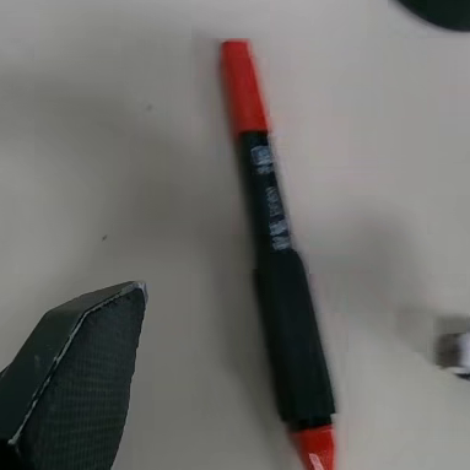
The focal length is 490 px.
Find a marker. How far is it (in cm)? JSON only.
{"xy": [301, 377], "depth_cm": 12.3}
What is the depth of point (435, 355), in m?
0.14
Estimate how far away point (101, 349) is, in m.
0.08
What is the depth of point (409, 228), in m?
0.15
